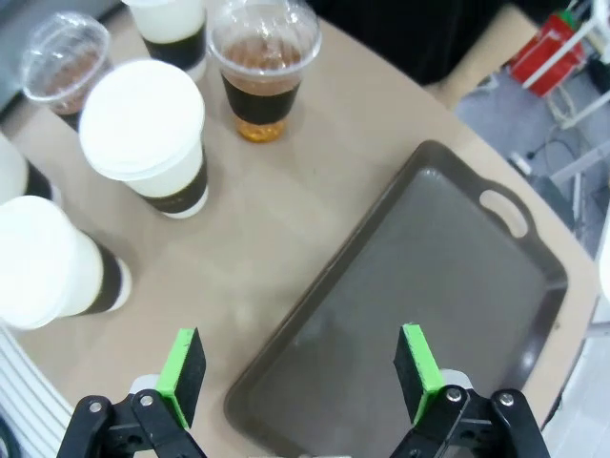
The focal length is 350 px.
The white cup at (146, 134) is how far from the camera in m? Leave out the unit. 0.195
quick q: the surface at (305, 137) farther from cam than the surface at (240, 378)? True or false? True
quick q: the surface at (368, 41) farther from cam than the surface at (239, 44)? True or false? True
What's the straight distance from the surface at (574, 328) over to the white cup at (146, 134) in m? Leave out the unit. 0.579
